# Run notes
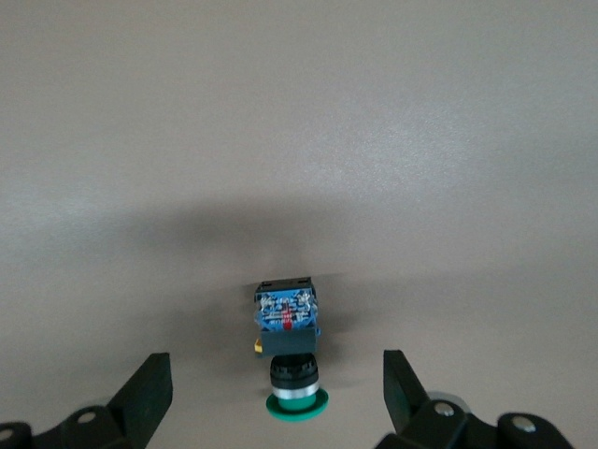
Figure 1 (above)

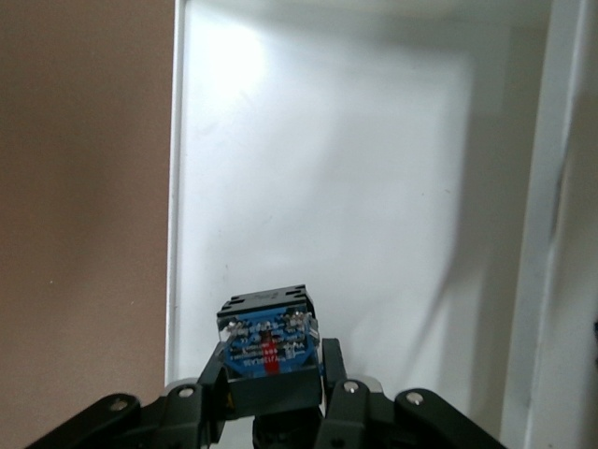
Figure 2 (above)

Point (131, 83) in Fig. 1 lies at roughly 22.3 cm from the camera.
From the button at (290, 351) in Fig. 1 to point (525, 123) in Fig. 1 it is 19.7 cm.
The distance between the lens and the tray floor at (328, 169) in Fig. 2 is 17.0 cm.
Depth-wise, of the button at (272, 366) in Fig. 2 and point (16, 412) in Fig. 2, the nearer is the button at (272, 366) in Fig. 2.
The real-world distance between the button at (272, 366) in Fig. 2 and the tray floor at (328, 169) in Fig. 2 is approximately 9.0 cm.
